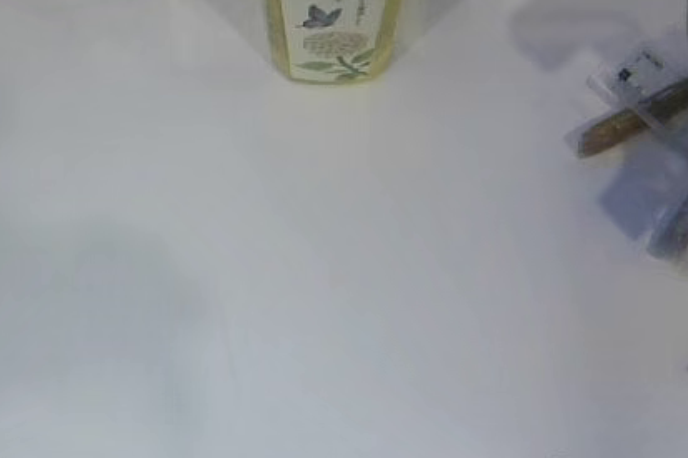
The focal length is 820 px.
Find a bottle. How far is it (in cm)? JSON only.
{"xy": [332, 4], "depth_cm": 32.6}
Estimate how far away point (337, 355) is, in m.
0.397
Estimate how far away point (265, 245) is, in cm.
40.0
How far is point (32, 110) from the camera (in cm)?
39.9
